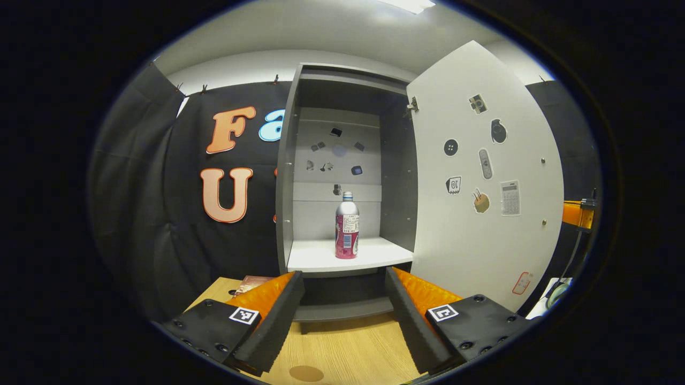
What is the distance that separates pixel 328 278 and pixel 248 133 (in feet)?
2.92

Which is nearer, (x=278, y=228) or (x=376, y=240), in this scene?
(x=278, y=228)

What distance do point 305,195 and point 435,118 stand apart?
51.8cm

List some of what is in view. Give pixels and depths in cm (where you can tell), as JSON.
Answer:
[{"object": "bottle", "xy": [347, 225], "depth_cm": 42.5}, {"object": "desk", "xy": [348, 347]}, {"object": "brown coaster", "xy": [306, 372]}, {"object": "cabinet door", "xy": [487, 176], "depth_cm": 21.7}, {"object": "white shelf", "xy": [321, 261], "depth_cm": 41.1}]

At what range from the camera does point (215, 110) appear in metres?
0.71

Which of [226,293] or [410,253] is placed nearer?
[410,253]

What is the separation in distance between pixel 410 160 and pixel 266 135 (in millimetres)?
707

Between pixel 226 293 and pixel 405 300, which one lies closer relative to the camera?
pixel 405 300

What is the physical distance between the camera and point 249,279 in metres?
0.57

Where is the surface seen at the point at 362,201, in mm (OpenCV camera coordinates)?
(83, 25, 674)

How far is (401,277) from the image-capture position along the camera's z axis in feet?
0.41

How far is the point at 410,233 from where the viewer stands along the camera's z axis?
0.47m

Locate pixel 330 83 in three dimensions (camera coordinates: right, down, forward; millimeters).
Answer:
(-32, -385, 410)

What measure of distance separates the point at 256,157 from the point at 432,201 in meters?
0.78

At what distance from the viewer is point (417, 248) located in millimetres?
415

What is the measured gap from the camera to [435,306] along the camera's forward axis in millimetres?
72

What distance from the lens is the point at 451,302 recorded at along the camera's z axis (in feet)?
0.24

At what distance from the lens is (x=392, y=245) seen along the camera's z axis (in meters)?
0.54
